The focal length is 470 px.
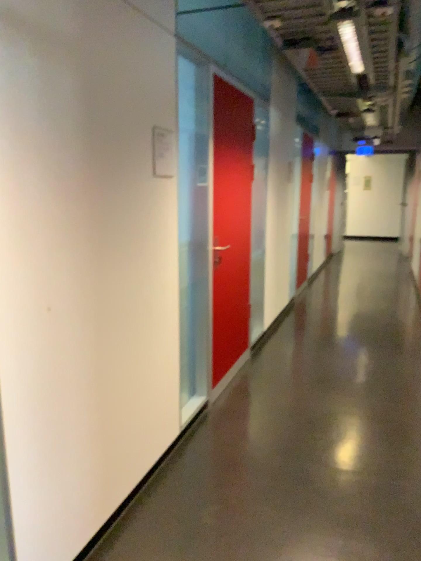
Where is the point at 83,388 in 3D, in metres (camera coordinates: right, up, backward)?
(-0.47, -0.43, -1.77)

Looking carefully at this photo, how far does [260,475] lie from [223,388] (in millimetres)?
1036

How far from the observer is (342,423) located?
115 inches

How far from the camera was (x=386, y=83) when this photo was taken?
4211 mm

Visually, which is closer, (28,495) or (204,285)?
(28,495)

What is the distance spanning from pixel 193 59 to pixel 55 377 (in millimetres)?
2066

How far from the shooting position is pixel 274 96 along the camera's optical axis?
3.73 metres

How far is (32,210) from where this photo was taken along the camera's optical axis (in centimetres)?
141

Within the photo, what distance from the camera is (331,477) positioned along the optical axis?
7.77 feet

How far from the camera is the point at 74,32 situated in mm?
1593

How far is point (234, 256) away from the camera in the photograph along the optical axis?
3.16m

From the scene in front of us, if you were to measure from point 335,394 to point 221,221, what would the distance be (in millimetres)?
1462

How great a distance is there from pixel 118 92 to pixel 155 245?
69cm

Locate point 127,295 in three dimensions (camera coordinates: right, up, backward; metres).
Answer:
(-0.34, -0.09, -1.96)

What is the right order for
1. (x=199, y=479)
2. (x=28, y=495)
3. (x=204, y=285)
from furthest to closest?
(x=204, y=285) → (x=199, y=479) → (x=28, y=495)

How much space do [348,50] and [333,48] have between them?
11 centimetres

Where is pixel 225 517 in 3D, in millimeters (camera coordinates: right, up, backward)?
(72, -1072, -2084)

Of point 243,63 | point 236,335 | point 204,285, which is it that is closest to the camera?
point 204,285

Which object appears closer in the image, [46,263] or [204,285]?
[46,263]

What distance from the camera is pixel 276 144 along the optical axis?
3.81 m

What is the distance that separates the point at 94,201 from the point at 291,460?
1714 millimetres

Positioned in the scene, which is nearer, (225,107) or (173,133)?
(173,133)

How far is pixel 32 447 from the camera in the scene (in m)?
1.50
